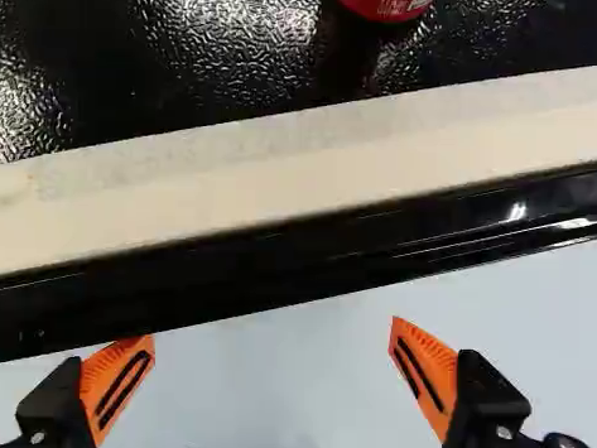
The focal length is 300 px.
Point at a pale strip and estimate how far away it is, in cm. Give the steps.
Position in the image: (102, 200)
Endpoints: (279, 114), (299, 215)
Size in pixels = √((299 - 279)² + (215 - 114)²) = 103 px
Actual size ≈ 5.1 cm
Depth = focal length × actual size / size in pixels = 300 × 5.1 / 103 = 14.9 cm
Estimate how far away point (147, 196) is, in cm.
14.0
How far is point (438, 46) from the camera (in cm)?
16.1
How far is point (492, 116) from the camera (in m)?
0.149
